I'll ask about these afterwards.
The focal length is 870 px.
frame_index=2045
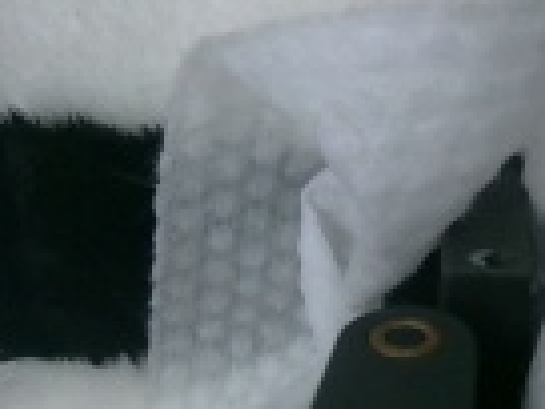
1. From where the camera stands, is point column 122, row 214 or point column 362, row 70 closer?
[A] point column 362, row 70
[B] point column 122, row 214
A
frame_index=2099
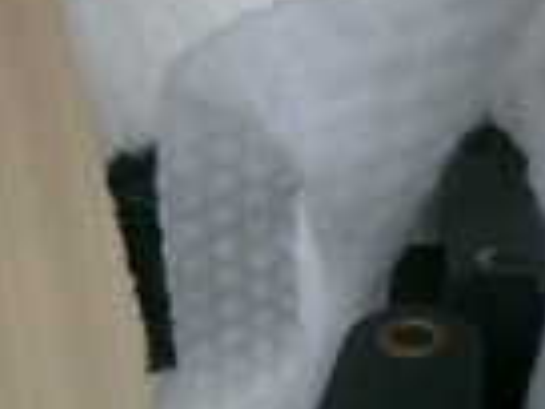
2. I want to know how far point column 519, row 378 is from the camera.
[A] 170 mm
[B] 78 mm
B
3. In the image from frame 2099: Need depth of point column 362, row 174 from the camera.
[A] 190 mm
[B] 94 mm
B
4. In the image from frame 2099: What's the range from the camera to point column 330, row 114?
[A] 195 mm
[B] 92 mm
B
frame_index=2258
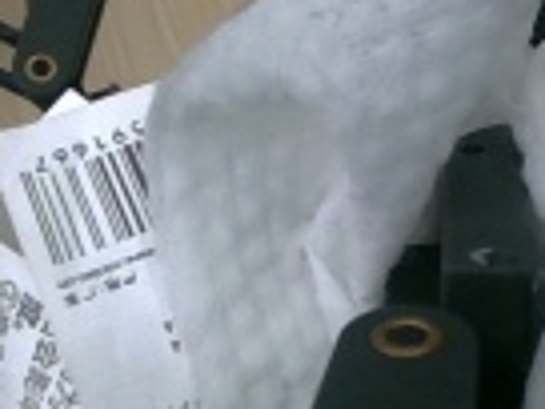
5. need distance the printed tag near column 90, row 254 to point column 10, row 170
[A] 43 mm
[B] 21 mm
B
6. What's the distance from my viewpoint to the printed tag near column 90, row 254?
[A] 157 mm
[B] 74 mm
A
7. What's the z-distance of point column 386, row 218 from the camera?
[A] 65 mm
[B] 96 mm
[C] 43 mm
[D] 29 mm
B
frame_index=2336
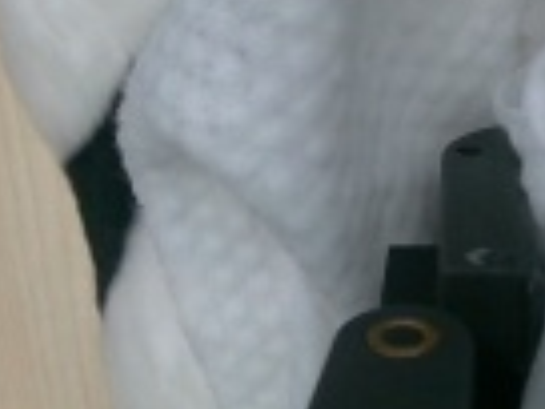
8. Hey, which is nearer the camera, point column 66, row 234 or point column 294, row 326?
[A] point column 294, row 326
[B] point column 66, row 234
A
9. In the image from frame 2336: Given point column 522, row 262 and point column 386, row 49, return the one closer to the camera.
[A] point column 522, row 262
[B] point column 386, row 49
A
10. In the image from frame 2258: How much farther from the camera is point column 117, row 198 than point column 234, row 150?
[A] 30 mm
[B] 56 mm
B
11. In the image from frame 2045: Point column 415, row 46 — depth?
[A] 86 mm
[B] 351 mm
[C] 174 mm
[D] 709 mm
A
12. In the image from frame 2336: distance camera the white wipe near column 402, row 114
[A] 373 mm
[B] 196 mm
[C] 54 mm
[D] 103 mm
D
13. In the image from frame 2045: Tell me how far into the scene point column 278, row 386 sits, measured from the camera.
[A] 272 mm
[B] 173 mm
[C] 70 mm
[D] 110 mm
D
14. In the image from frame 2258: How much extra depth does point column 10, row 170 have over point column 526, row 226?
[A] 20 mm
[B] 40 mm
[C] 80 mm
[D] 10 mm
C
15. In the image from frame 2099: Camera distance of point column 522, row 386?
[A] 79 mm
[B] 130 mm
A
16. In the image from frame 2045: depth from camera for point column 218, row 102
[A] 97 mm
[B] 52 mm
A
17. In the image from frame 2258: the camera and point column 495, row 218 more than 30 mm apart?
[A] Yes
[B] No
A
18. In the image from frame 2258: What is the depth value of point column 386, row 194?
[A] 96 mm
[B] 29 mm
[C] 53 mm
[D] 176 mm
A
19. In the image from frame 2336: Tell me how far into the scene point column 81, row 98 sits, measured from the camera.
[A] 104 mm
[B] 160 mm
B
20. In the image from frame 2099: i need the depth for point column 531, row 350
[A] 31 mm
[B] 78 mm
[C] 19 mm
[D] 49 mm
B
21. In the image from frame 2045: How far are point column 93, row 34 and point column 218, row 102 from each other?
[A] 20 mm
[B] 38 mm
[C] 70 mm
A
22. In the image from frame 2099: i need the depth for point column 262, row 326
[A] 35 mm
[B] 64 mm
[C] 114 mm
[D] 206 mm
C
